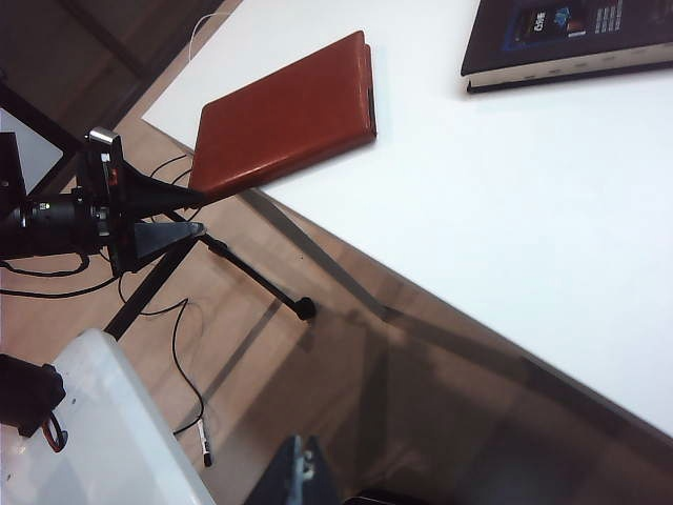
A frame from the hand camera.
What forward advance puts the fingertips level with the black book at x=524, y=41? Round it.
14 in
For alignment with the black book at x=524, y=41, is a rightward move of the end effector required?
yes
